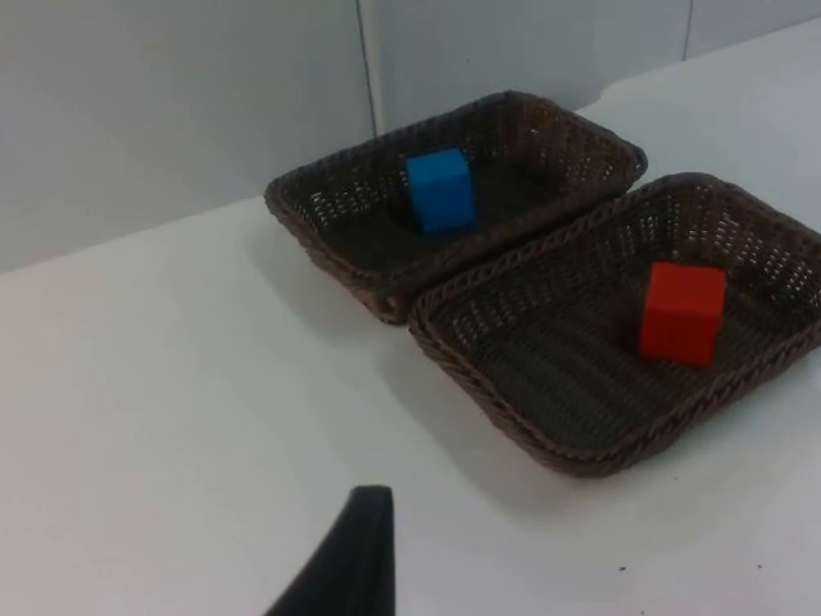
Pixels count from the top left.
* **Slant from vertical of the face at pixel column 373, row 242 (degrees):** 89
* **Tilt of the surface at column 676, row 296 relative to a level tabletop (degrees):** 1
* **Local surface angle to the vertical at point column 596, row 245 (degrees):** 17
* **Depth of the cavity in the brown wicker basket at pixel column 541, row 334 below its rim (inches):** 2.0
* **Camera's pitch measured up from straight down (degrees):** 49
